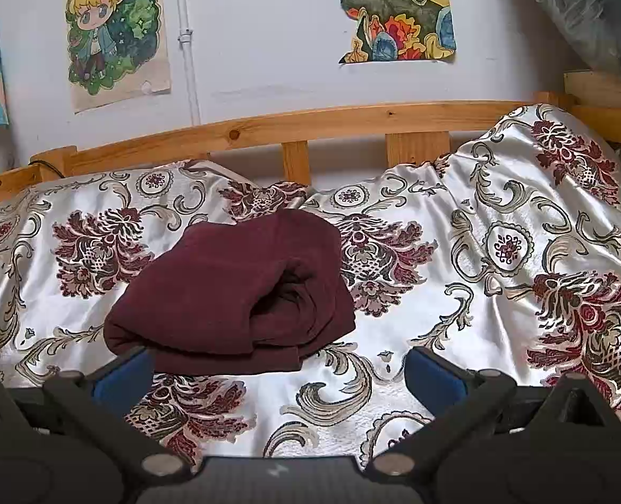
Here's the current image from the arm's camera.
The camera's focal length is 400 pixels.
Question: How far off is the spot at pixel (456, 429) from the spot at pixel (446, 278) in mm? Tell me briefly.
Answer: Close to 377 mm.

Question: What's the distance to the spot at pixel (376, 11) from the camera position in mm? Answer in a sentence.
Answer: It's roughly 661 mm from the lens.

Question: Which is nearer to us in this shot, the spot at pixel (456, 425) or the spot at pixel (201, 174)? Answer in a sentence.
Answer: The spot at pixel (456, 425) is nearer.

